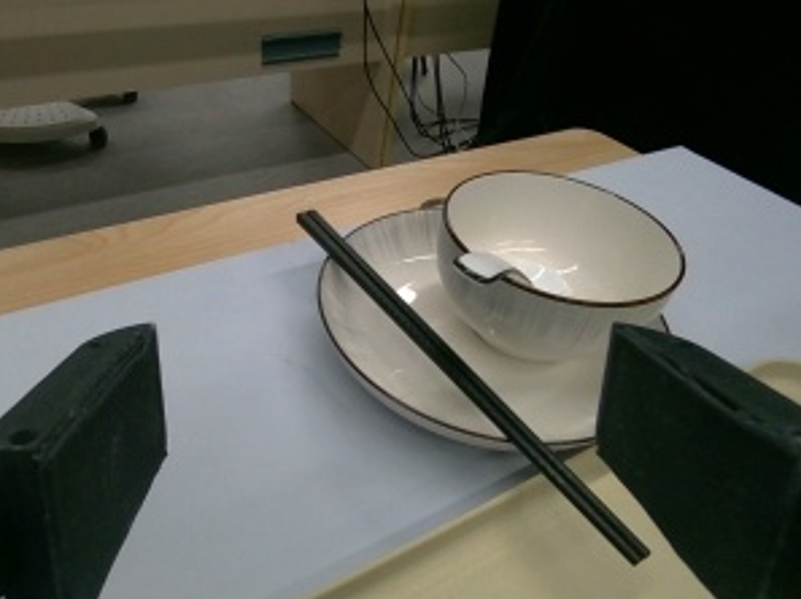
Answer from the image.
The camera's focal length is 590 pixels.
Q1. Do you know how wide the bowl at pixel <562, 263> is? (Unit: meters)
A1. 0.107

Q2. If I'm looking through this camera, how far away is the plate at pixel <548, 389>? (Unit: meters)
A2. 0.290

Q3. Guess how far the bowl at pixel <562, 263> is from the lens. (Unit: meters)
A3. 0.319

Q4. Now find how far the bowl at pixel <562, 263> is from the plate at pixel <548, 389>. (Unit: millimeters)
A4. 75

